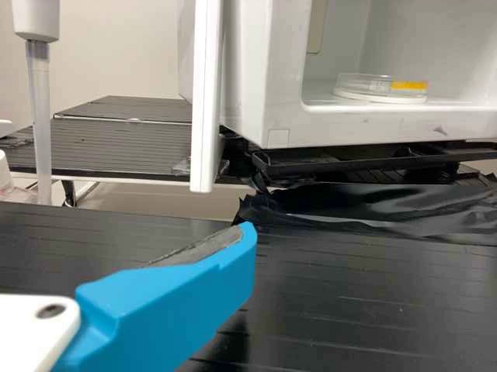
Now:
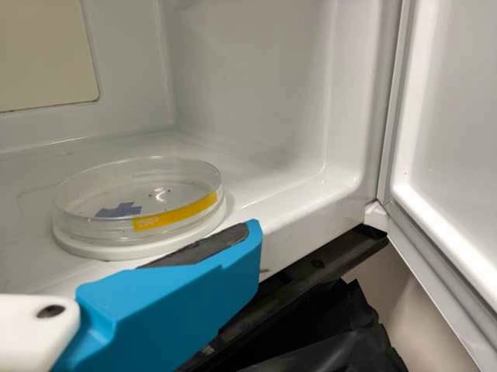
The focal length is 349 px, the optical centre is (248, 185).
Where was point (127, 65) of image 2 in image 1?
[338, 34]
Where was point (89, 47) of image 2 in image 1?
[321, 20]
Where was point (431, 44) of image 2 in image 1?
out of view
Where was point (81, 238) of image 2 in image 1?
[349, 90]
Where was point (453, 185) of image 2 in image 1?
out of view
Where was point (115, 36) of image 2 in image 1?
[337, 14]
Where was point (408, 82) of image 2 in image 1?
out of view
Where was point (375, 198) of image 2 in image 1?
out of view
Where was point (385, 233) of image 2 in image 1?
out of view
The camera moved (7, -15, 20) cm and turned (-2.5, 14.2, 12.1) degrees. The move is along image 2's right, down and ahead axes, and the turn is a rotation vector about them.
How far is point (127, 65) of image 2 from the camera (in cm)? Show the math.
Match in image 1: (338, 34)
Lens distortion: small
Corrected for the turn = (338, 34) rotated by (2.5, -14.2, -12.1) degrees = (216, 13)
Disparity in x = 216 - 127 = 89 px
Pixels from centre = 216 - 248 = -32 px
Depth = (focal length * move right - pixels from centre * move ahead) / disparity = (349 * 7 - (-32) * 20) / 89 = (2443 - (-640)) / 89 = 3083 / 89 = 34.6 cm
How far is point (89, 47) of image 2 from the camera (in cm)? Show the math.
Match in image 1: (321, 20)
Lens distortion: small
Corrected for the turn = (321, 20) rotated by (2.5, -14.2, -12.1) degrees = (197, 0)
Disparity in x = 197 - 89 = 108 px
Pixels from centre = 197 - 248 = -51 px
Depth = (focal length * move right - pixels from centre * move ahead) / disparity = (349 * 7 - (-51) * 20) / 108 = (2443 - (-1020)) / 108 = 3463 / 108 = 32.1 cm
